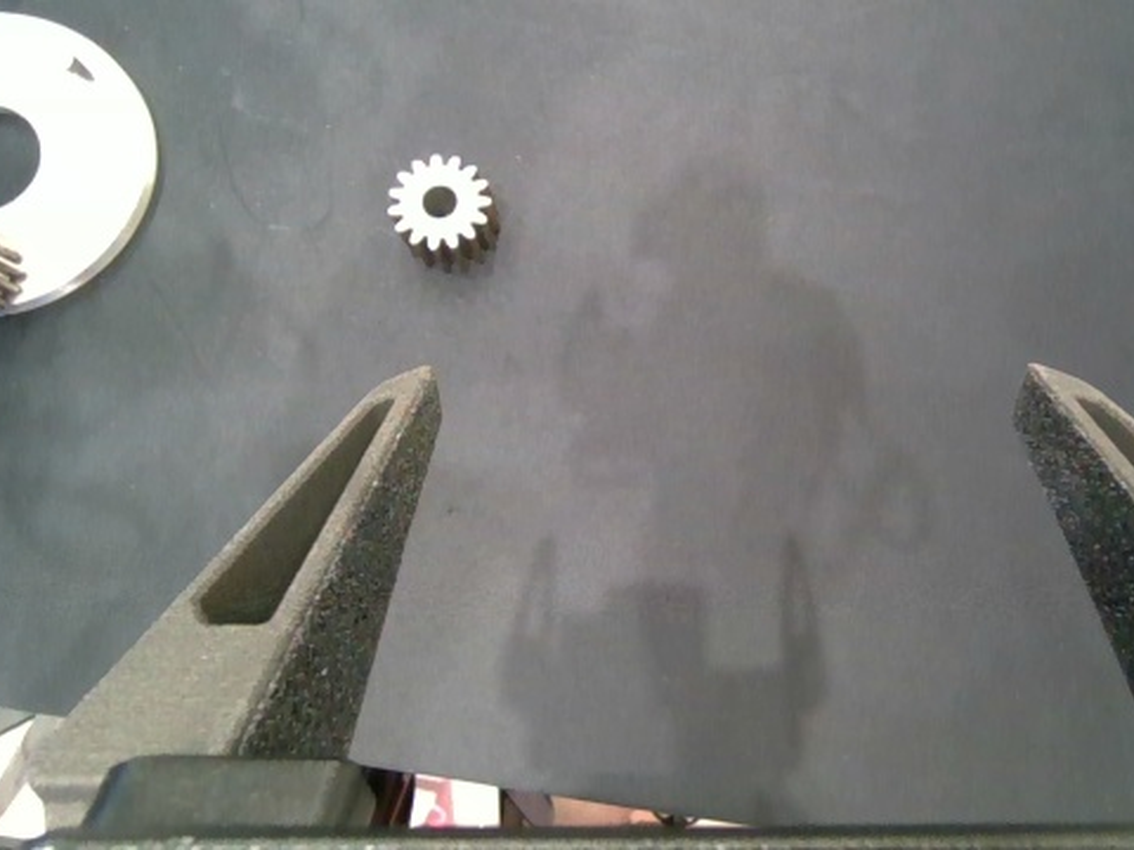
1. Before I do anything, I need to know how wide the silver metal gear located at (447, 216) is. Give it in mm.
Around 39 mm across.
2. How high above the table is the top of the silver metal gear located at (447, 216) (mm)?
It reaches 27 mm.
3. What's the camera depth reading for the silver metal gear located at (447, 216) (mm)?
About 331 mm.
